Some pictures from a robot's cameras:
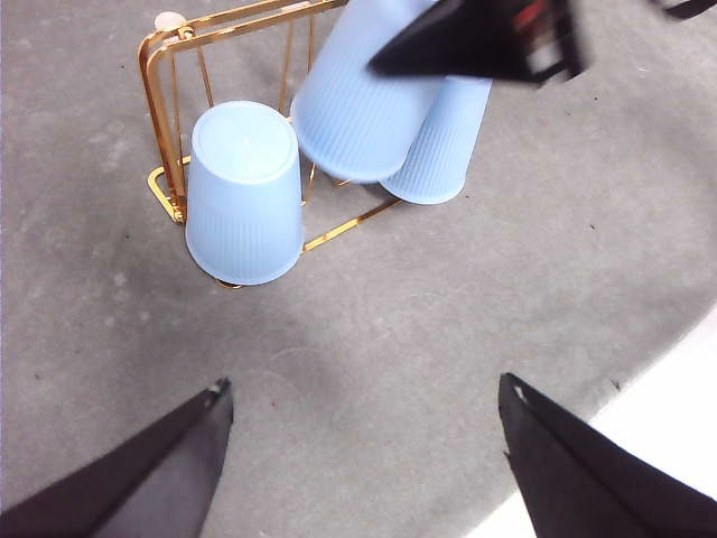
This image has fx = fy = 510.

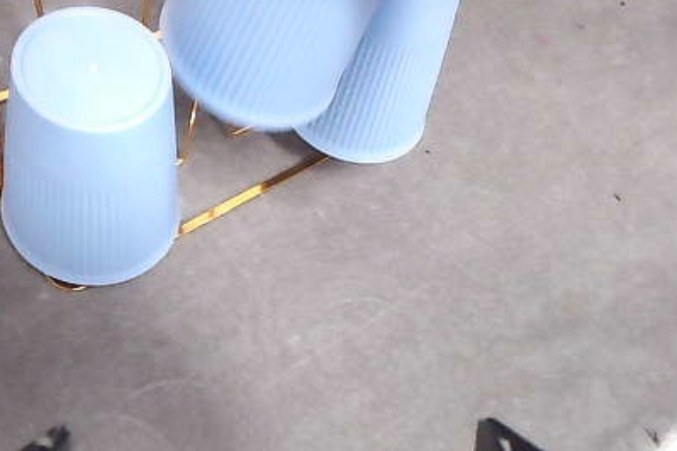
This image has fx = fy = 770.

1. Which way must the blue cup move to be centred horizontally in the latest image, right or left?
right
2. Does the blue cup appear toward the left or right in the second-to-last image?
left
